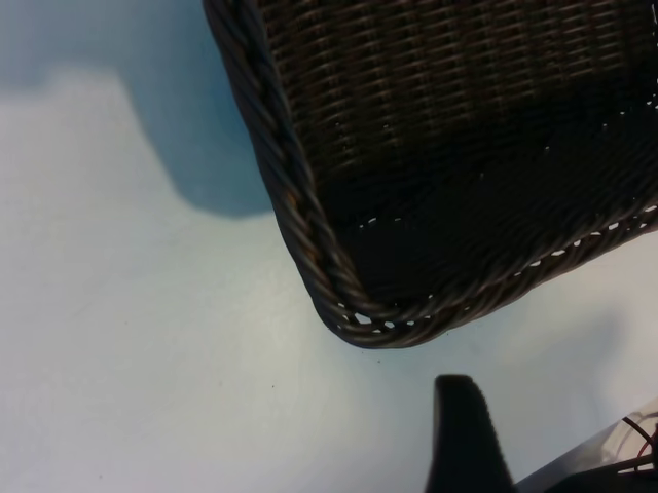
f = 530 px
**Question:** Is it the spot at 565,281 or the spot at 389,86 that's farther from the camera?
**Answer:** the spot at 565,281

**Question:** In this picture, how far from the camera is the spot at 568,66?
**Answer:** ~11.2 inches

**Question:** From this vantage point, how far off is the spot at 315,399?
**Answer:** ~11.8 inches

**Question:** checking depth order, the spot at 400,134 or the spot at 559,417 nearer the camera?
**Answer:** the spot at 400,134

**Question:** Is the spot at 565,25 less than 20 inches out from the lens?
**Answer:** yep

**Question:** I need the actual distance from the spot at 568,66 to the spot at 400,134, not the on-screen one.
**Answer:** ~4.0 inches

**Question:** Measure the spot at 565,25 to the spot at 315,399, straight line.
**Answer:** ~9.5 inches

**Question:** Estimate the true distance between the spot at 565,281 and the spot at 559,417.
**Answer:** ~3.8 inches

